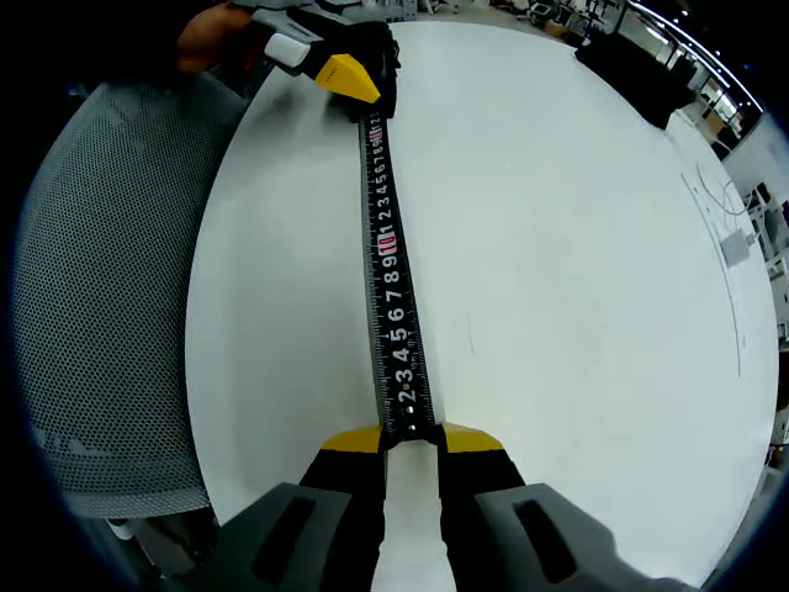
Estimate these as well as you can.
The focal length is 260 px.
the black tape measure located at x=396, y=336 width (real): 2 centimeters
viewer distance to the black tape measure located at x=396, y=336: 13 centimeters
